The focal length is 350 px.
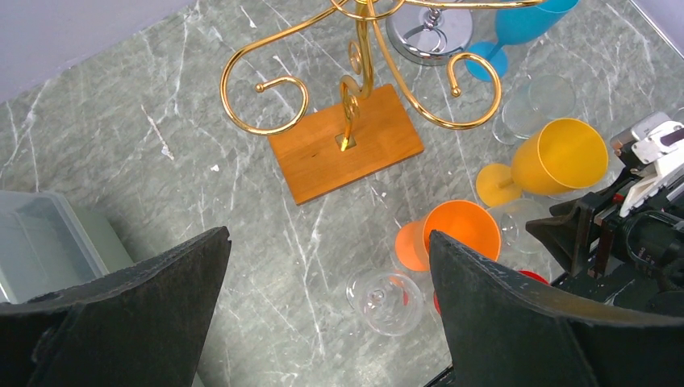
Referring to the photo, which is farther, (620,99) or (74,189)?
(620,99)

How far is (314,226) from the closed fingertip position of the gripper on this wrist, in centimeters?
37.4

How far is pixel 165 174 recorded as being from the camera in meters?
0.522

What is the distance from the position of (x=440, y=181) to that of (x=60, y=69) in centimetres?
62.1

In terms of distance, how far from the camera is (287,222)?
0.519m

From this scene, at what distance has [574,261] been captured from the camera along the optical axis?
360 millimetres

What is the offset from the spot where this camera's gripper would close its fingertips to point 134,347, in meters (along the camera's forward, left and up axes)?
(-0.067, 0.043, -0.019)

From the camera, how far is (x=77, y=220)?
15.62 inches

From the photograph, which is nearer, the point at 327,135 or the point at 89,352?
the point at 89,352

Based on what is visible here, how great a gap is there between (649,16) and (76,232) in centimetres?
99.7

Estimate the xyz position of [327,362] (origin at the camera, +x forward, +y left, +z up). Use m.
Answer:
(0.485, 0.018, -0.233)

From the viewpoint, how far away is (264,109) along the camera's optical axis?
55.1 centimetres

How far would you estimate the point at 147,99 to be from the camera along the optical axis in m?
0.543

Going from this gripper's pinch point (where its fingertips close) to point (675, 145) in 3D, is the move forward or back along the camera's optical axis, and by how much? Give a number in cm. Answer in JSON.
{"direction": "forward", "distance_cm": 12.0}

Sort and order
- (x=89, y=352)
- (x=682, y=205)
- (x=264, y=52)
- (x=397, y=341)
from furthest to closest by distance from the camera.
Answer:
(x=264, y=52), (x=397, y=341), (x=682, y=205), (x=89, y=352)

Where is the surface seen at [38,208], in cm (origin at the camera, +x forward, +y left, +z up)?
(37.9, 33.4, -1.4)

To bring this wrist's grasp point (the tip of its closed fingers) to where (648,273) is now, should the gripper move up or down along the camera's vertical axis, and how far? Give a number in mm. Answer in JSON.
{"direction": "down", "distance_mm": 51}

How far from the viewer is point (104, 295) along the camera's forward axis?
0.250ft

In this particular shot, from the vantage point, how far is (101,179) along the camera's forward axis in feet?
1.691

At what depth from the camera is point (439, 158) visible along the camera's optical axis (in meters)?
0.552

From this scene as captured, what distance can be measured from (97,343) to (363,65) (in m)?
0.275

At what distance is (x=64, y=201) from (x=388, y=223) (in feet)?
1.359

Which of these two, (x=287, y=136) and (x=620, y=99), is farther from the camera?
(x=620, y=99)

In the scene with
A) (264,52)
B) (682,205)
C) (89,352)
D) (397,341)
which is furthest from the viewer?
(264,52)

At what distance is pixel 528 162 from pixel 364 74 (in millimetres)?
233

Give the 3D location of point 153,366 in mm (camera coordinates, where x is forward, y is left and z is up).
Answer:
(91, 49, -45)

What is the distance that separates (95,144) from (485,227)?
563 millimetres
